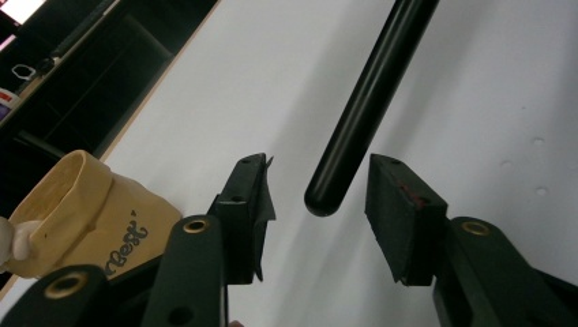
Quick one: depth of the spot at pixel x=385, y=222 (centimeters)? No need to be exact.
9 centimeters

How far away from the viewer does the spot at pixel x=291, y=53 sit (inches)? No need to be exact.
11 inches

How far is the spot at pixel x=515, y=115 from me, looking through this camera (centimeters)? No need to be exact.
13 centimeters

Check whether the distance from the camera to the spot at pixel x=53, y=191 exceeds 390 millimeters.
no

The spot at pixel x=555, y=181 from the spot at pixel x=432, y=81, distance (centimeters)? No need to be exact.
8 centimeters

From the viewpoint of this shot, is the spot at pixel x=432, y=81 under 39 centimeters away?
yes

